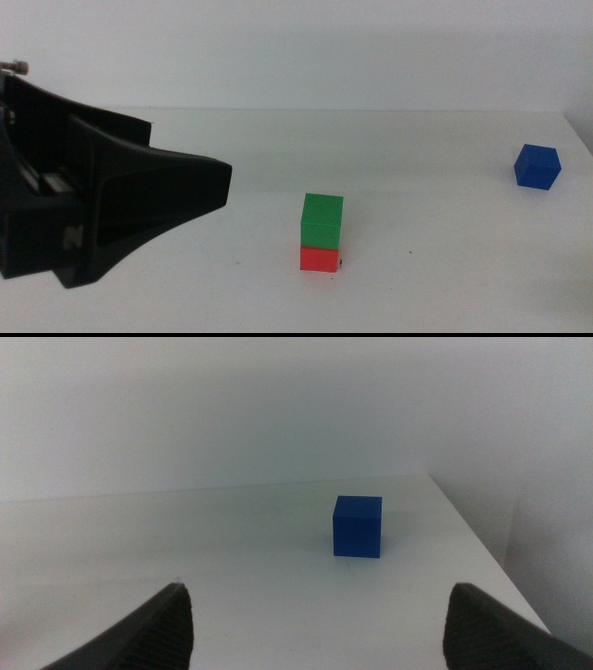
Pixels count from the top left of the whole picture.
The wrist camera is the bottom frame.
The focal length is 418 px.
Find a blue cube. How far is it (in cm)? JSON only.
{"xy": [358, 526], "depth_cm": 44.1}
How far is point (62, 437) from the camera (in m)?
0.615
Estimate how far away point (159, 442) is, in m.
0.623
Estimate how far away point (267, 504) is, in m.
0.598
